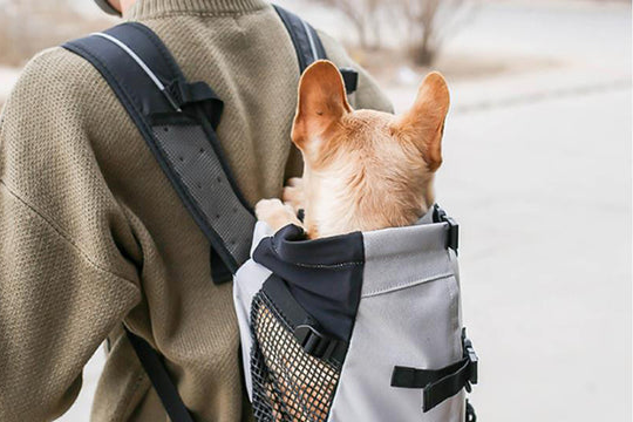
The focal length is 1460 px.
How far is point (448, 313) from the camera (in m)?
1.328
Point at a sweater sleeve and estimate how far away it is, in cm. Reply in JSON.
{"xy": [32, 264], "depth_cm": 132.2}
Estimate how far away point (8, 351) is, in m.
1.347
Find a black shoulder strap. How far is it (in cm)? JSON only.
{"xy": [184, 163], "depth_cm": 136.4}
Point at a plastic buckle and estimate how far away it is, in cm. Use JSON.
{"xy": [470, 360], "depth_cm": 135.2}
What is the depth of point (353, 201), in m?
1.349
